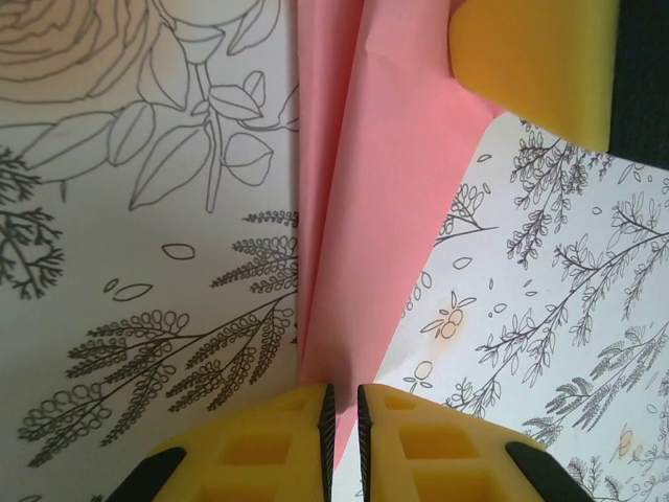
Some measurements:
The segment joining the surface at (271, 434) and the sheet at (376, 209) has a length of 1.9 inches.
The sheet at (376, 209) has a depth from the camera of 3.5 inches.
The camera is separated from the surface at (432, 426) by 2.7 inches.
The surface at (463, 40) has a depth from the camera of 3.2 inches.
The surface at (233, 255) and the surface at (210, 86) sit about 1.2 inches from each other.
Measured from the camera, the surface at (350, 160) is 3.2 inches away.
In this image, the depth of the surface at (516, 371) is roughly 5.2 inches.
